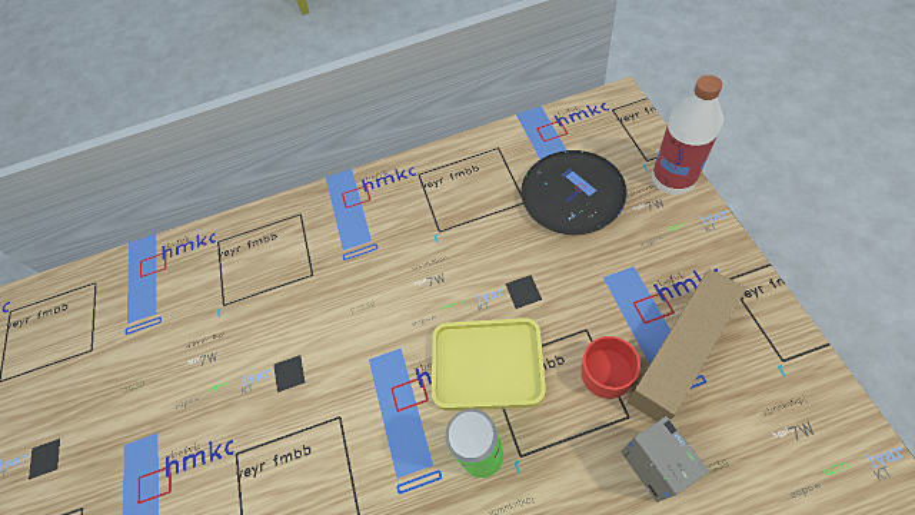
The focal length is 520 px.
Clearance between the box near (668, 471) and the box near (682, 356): 0.7 inches
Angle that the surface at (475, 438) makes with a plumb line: 90°
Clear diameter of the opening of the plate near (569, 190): 6.1 inches
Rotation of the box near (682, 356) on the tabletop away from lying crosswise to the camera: 52°
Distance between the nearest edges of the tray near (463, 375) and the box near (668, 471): 4.2 inches
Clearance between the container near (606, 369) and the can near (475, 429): 5.1 inches
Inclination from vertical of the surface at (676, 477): 89°
